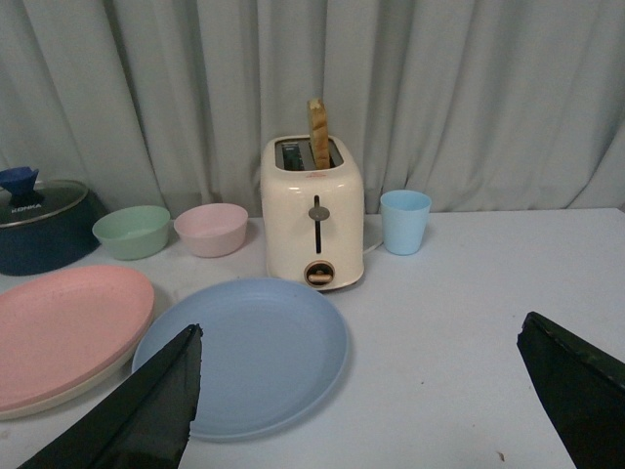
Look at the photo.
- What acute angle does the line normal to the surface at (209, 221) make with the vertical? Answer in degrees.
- 53 degrees
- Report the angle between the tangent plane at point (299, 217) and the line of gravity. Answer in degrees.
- 4 degrees
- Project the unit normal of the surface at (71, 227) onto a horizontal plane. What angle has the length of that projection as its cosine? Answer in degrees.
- 1 degree
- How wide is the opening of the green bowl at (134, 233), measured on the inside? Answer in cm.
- 10.9 cm
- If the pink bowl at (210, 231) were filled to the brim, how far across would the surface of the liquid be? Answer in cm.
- 11.4 cm
